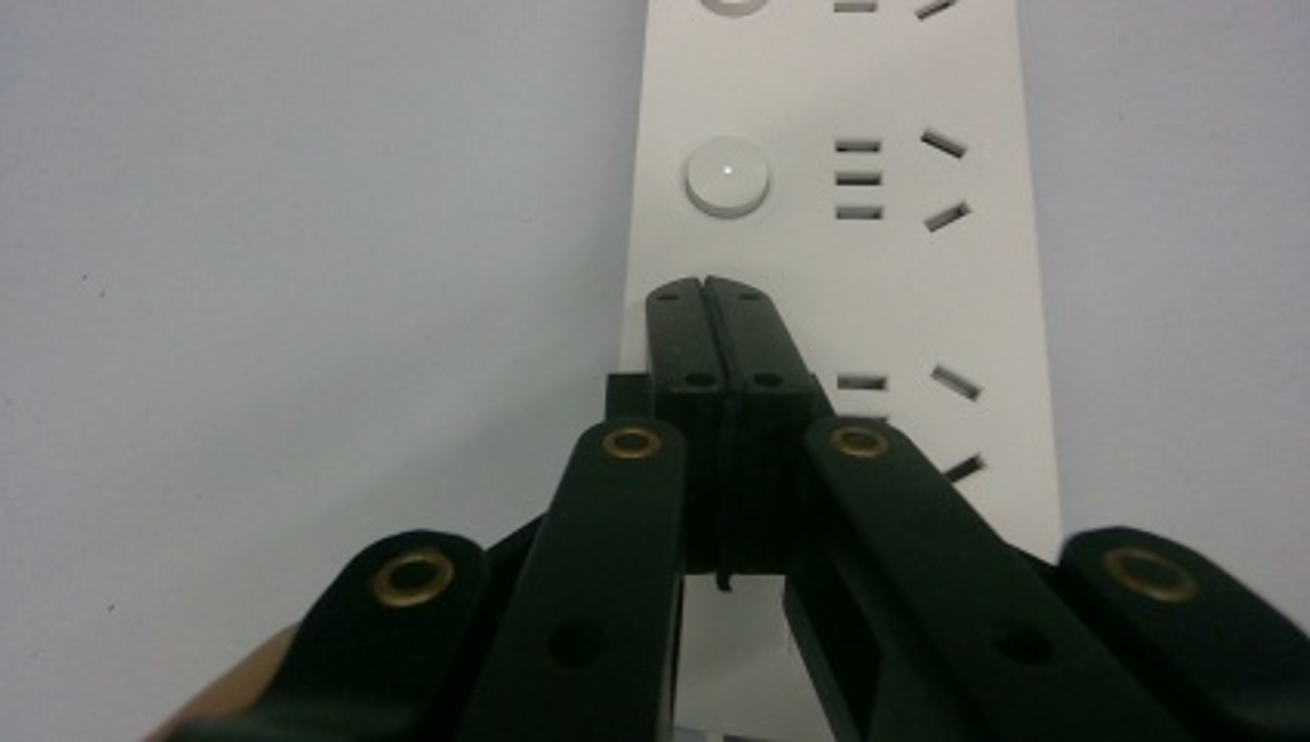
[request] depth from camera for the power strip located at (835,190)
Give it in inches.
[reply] 4.6 in, roughly.
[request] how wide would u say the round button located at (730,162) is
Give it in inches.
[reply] It measures about 0.6 in.
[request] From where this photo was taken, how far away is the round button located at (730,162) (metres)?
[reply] It's 0.119 m away.
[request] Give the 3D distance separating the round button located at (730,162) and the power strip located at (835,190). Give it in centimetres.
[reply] Just about 1.9 cm.
